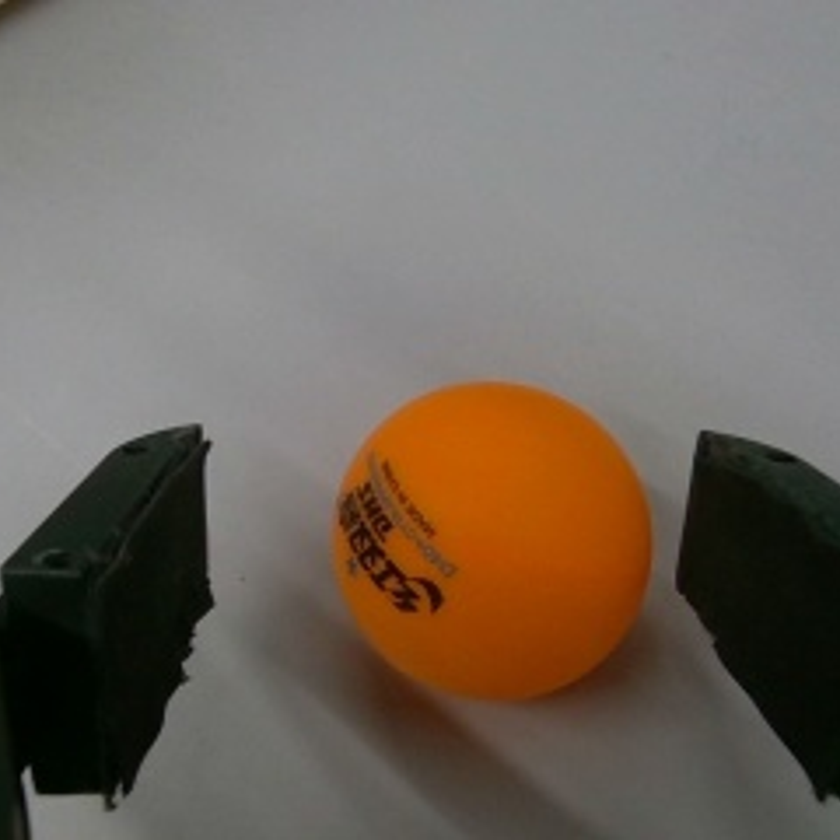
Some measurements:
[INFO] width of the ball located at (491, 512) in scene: 0.037 metres
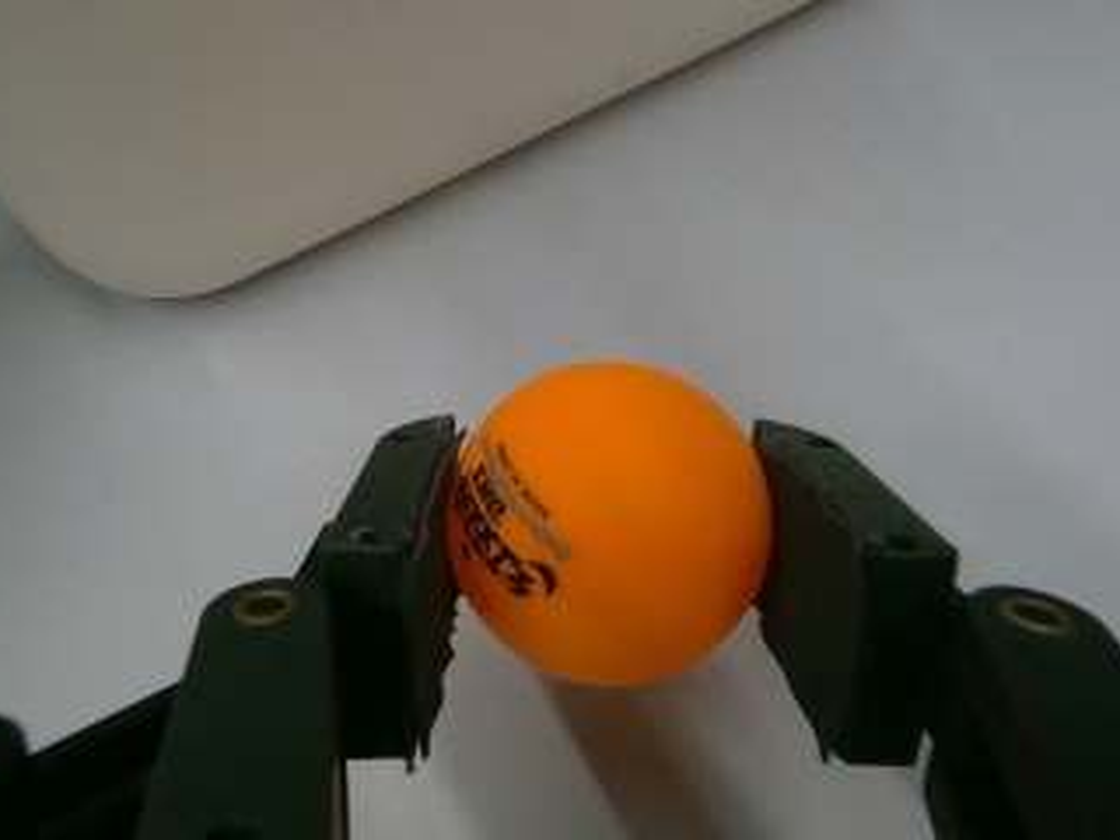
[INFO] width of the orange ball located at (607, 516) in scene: 0.031 metres
